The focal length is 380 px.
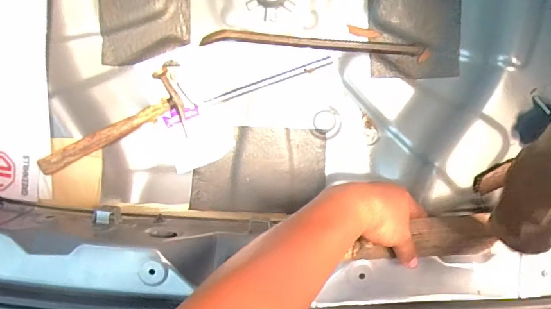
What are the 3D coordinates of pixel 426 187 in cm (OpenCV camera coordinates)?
(24.6, 5.4, 61.4)

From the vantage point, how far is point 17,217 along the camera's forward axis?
514 millimetres

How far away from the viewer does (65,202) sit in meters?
0.579

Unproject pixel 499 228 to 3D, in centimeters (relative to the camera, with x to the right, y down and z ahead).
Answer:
(24.0, 7.9, 40.3)

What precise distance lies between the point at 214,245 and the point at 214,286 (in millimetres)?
244

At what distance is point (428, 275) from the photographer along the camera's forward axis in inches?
18.94

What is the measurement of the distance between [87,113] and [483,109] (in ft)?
2.029

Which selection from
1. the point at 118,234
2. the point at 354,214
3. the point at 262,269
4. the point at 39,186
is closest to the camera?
the point at 262,269

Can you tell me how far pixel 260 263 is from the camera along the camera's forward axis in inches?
11.53

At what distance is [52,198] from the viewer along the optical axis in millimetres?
577

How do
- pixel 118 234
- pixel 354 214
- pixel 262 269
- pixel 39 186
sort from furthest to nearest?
pixel 39 186 → pixel 118 234 → pixel 354 214 → pixel 262 269

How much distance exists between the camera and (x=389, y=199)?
39.6 cm

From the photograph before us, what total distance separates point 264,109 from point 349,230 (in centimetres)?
34.8

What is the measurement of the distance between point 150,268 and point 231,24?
40.0 centimetres

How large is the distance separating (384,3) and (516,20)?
0.197m

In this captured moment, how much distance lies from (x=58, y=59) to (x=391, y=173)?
0.552m

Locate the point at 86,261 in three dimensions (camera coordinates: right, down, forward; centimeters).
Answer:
(-24.1, 13.6, 47.9)

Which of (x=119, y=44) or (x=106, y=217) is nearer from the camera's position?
(x=106, y=217)

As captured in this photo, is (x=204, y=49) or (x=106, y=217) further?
(x=204, y=49)

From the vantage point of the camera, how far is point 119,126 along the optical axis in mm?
581

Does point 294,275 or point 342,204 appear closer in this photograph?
point 294,275

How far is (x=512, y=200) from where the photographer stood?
380 mm

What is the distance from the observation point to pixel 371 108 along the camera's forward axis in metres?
0.644
